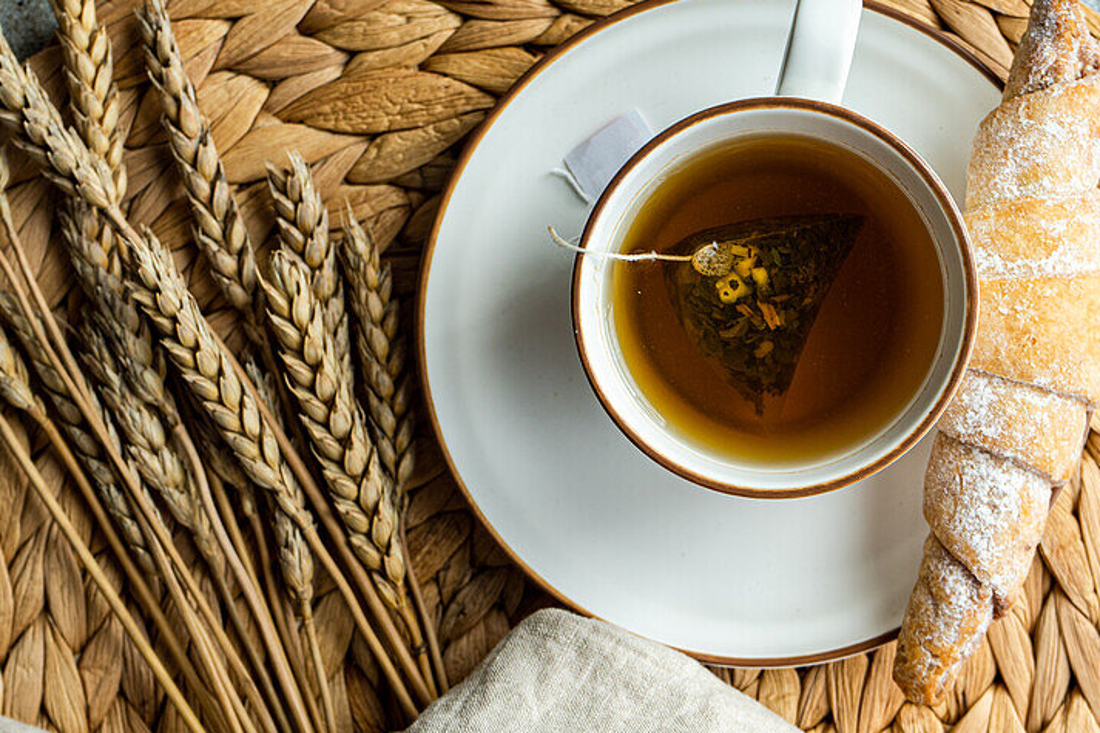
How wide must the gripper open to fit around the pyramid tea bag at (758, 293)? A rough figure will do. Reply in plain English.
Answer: About 0.04 meters, judging by the image.
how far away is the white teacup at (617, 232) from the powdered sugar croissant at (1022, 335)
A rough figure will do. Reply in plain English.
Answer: Best guess: 0.09 meters.
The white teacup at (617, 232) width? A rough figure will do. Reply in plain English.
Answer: 0.09 meters, roughly.
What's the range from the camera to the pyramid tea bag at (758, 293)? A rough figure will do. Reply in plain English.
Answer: Roughly 0.31 meters from the viewpoint.
